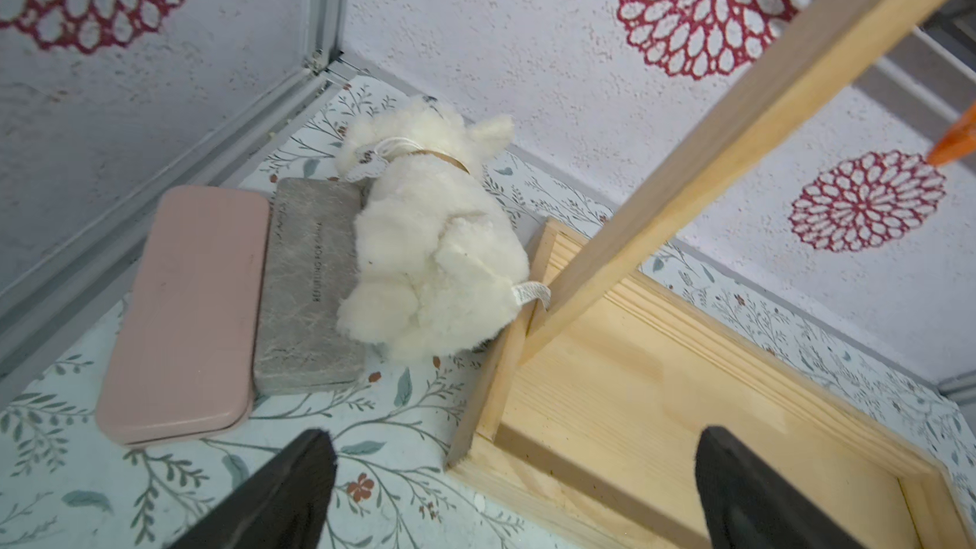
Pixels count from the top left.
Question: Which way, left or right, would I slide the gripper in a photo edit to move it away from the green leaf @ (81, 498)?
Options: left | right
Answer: right

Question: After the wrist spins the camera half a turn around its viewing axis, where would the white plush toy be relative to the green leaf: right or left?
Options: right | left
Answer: left

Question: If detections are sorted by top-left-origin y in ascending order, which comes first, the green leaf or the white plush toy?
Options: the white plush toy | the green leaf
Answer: the white plush toy

